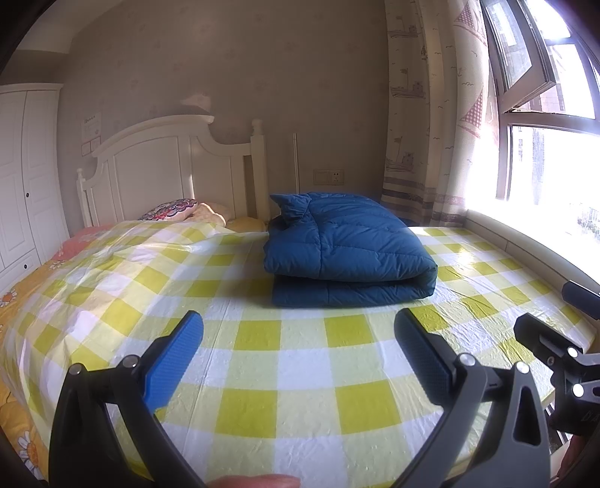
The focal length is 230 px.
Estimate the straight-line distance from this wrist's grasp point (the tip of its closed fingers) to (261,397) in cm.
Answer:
13.4

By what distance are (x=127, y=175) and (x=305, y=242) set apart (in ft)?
4.979

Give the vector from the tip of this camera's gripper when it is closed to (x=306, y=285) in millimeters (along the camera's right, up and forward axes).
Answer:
(11, -19, 184)

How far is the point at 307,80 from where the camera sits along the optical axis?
1043mm

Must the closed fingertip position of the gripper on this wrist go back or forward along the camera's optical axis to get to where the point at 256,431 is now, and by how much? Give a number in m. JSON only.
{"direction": "forward", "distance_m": 0.024}

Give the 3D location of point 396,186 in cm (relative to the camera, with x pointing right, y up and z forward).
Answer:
(45.2, 27.9, 98.8)

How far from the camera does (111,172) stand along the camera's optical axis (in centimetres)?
115.3

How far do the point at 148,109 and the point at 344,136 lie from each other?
1.257 metres

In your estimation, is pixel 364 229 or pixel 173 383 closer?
pixel 173 383

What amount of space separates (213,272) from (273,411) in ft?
1.028

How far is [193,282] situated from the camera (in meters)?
0.395

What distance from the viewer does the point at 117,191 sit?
1211 millimetres

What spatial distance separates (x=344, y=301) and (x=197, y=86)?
4.643 feet

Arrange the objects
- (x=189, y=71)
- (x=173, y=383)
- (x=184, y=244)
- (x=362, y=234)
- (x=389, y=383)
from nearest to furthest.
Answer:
1. (x=173, y=383)
2. (x=389, y=383)
3. (x=362, y=234)
4. (x=184, y=244)
5. (x=189, y=71)

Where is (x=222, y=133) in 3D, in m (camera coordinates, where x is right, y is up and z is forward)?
(-0.440, 0.643, 1.155)

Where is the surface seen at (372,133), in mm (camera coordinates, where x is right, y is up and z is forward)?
(415, 641, 1162)

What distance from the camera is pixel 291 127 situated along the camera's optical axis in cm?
115.5

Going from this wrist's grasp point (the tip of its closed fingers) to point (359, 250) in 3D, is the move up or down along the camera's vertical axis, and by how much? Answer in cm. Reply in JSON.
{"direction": "up", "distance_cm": 2.9}

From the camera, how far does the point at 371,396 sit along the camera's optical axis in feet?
0.598

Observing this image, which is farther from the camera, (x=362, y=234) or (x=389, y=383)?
(x=362, y=234)

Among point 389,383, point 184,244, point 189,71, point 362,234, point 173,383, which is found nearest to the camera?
point 173,383

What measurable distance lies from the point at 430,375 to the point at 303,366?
0.186 metres

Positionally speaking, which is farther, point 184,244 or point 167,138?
point 167,138

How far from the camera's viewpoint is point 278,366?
0.228m

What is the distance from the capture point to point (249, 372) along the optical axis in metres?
0.220

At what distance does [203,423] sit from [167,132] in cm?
143.3

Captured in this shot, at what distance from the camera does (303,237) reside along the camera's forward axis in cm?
30.7
